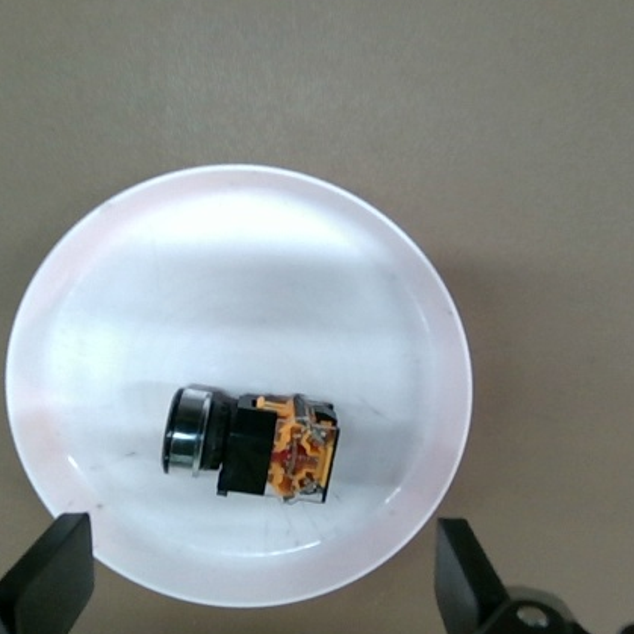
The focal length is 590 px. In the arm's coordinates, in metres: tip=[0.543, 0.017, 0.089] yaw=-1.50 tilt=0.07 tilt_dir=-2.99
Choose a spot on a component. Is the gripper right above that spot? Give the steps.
Component: pixel (268, 444)
Spot straight below the gripper: (277, 444)
Error right in the image: about -0.004 m
Error up in the image: about 0.000 m
Image right, in the arm's axes = (cos(yaw), sin(yaw)) = (cos(-1.50), sin(-1.50)) = (0.071, -0.997)
Image up, in the arm's axes = (-sin(yaw), cos(yaw)) = (0.997, 0.071)
Move = error right * image right + error up * image up = -0.004 * (0.071, -0.997) + 0.000 * (0.997, 0.071) = (0.000, 0.004) m
New position = tip + move = (0.543, 0.017) + (0.000, 0.004) = (0.543, 0.021) m
Distance to move = sqrt(0.000^2 + 0.004^2) = 0.004 m
Lined up (within 0.02 m)? 0.004 < 0.02, so yes
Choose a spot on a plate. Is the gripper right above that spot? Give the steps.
Plate: pixel (241, 279)
Spot straight below the gripper: (277, 444)
Error right in the image: about -0.015 m
Error up in the image: about 0.061 m
Image right, in the arm's axes = (cos(yaw), sin(yaw)) = (cos(-1.50), sin(-1.50)) = (0.071, -0.997)
Image up, in the arm's axes = (-sin(yaw), cos(yaw)) = (0.997, 0.071)
Move = error right * image right + error up * image up = -0.015 * (0.071, -0.997) + 0.061 * (0.997, 0.071) = (0.060, 0.019) m
New position = tip + move = (0.543, 0.017) + (0.060, 0.019) = (0.603, 0.036) m
Distance to move = sqrt(0.060^2 + 0.019^2) = 0.063 m
Lined up (within 0.02 m)? 0.063 >= 0.02, so no
